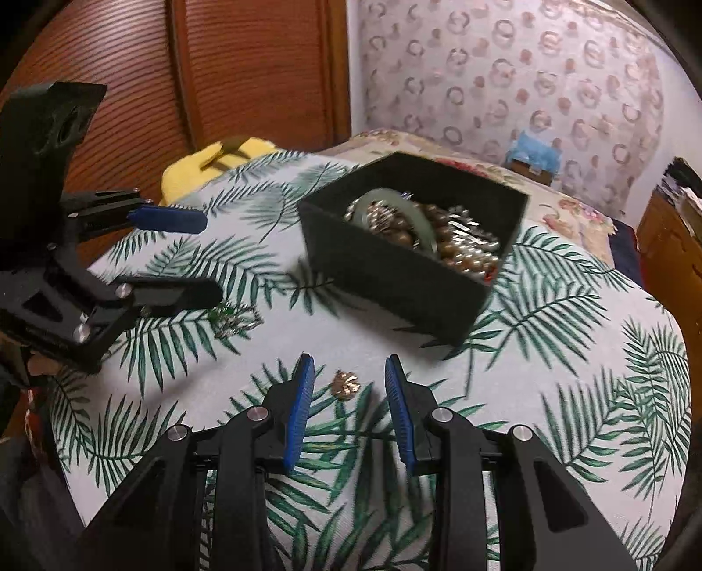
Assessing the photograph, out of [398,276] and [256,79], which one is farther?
[256,79]

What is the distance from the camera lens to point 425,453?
0.219 ft

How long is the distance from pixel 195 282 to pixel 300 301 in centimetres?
8.6

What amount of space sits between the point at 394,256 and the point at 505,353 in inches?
3.71

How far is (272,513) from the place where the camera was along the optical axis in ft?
0.315

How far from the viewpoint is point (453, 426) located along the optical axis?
0.234 ft

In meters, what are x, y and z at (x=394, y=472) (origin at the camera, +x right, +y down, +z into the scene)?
(0.022, 0.085, 0.110)

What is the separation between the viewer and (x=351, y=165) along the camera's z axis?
1.110 feet

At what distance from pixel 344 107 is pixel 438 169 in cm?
207.9

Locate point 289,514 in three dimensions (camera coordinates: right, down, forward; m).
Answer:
(-0.029, 0.105, 0.097)

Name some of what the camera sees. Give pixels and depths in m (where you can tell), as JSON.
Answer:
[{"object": "pale green bangle", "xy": [417, 215]}, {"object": "slatted wooden door", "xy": [220, 66]}, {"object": "black open box", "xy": [395, 268], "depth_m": 0.143}]

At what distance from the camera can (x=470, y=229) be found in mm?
206

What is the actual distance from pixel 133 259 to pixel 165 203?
349 mm

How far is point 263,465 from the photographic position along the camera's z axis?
65 millimetres

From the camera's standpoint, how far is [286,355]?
15.7cm

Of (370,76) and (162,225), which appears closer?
(162,225)

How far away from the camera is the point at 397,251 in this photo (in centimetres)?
13.3

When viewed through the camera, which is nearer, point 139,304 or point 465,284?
point 139,304
